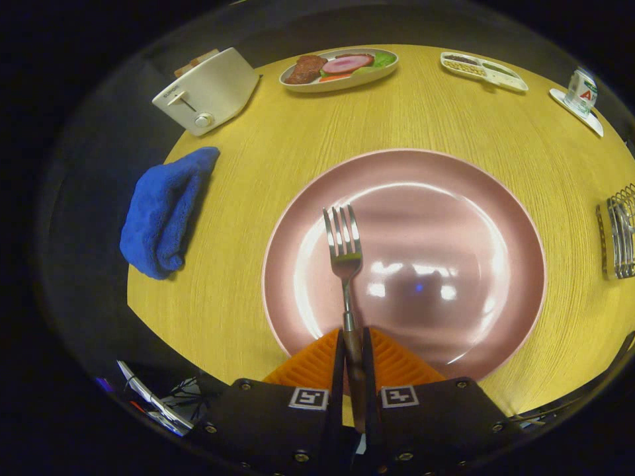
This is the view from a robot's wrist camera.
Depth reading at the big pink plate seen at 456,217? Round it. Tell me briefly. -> Its depth is about 12 centimeters.
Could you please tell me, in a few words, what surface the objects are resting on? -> A light yellow wooden table
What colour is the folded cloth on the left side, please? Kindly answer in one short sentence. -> The folded cloth is blue.
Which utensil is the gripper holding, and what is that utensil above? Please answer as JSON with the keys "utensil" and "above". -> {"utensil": "fork", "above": "pink plate"}
